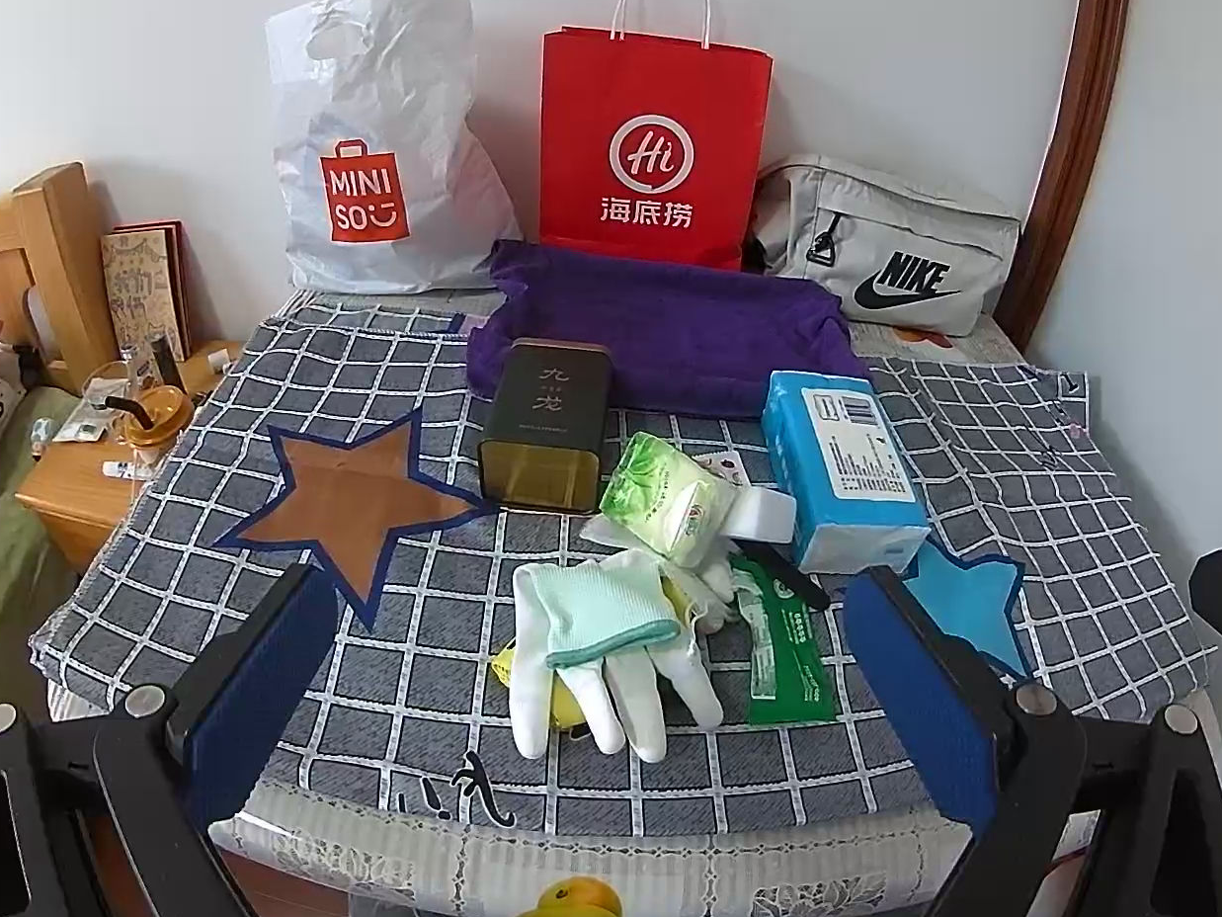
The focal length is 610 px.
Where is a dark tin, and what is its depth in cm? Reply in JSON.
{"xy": [545, 423], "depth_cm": 39.3}
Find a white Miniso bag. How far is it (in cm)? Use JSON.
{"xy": [380, 156], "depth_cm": 49.5}
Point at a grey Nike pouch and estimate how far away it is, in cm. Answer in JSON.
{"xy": [889, 255], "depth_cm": 61.5}
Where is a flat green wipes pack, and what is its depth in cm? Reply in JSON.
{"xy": [785, 650], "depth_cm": 32.1}
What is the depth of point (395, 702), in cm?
29.3
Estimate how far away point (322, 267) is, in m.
0.600
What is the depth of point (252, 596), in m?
0.329
